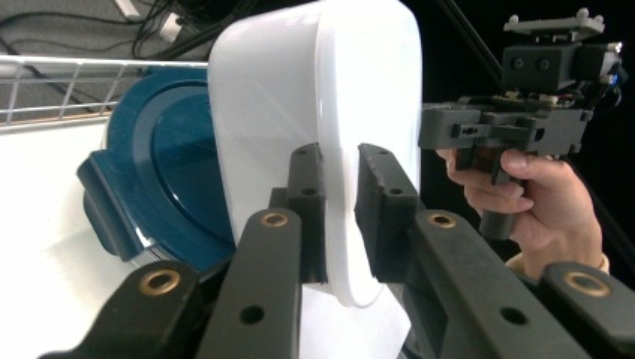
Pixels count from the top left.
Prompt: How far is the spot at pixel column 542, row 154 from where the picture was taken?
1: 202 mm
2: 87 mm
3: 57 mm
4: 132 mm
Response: 1

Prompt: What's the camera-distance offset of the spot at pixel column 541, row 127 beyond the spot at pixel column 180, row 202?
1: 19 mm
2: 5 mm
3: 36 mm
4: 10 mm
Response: 3

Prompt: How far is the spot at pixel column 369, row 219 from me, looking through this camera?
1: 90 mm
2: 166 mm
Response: 1

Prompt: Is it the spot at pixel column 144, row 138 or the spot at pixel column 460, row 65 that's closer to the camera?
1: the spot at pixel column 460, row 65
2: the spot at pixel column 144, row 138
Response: 2

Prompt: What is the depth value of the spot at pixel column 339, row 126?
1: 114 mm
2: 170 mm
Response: 1

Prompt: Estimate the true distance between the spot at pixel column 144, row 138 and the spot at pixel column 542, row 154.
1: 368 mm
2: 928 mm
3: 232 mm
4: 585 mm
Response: 3

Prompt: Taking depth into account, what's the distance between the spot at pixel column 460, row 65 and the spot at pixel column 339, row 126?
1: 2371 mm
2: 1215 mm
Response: 2

